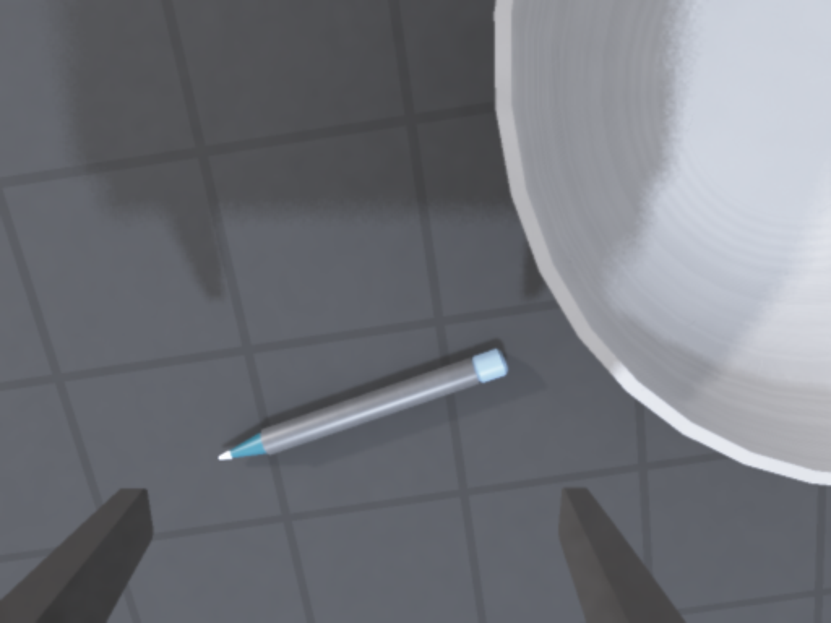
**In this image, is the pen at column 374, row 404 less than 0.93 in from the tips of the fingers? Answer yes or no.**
No.

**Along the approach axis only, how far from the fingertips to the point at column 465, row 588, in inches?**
About 2.5 in.

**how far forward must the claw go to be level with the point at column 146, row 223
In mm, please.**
About 68 mm.

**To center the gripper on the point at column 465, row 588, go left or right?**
Right.

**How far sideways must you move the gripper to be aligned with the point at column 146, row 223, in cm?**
Left 6.2 cm.

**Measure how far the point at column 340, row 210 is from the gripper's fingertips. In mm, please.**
About 84 mm.

